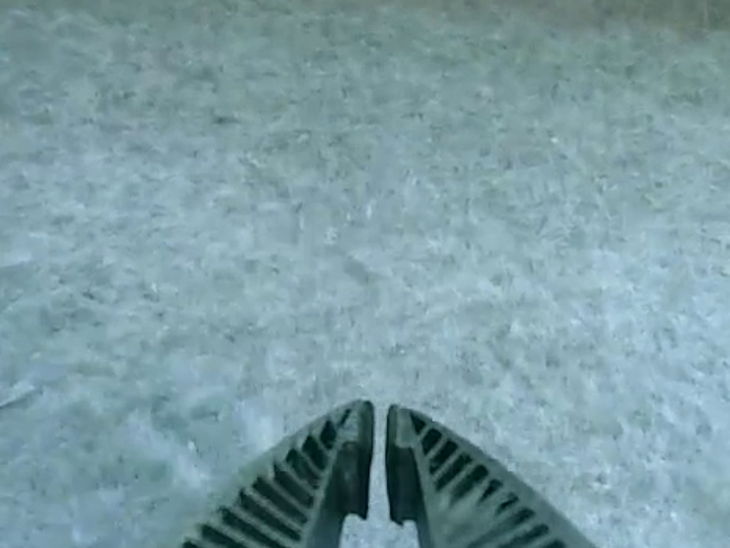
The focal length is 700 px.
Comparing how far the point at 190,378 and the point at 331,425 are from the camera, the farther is the point at 190,378.
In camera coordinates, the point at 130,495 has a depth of 8 inches.
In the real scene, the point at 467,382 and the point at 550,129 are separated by 5 inches, point to point.
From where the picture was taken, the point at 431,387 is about 8 inches away.
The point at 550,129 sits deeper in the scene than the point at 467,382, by 3 inches.
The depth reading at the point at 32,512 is 7 inches.
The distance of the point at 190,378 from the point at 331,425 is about 4 inches.
